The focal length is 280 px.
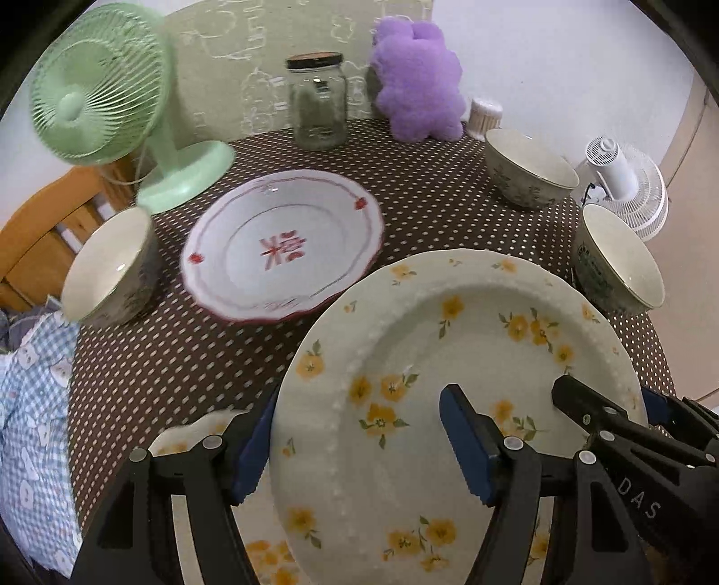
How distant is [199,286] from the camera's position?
0.183 metres

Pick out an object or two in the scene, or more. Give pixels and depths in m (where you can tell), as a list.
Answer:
- matching plate [198, 437]
- dotted tablecloth [427, 198]: 0.281 m
- yellow-flowered plate [450, 360]: 0.133 m

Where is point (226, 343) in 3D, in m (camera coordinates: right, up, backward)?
(-0.104, -0.026, -0.193)

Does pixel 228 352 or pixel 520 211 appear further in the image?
pixel 520 211

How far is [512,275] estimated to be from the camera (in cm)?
13.2

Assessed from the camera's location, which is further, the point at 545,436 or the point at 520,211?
the point at 520,211

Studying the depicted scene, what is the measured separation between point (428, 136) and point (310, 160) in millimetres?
177

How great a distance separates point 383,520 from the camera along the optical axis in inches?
3.58

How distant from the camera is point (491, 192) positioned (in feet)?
0.972

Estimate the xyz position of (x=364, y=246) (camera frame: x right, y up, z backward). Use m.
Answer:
(0.002, 0.047, -0.202)

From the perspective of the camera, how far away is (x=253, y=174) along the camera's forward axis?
1.001 feet

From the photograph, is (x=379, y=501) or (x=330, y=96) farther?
(x=330, y=96)

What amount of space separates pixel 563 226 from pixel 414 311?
304 millimetres

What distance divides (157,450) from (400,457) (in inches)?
5.46

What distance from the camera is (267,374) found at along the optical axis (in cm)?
18.3

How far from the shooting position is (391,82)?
0.283 meters

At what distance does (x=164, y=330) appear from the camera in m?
0.196

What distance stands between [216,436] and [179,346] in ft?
0.513
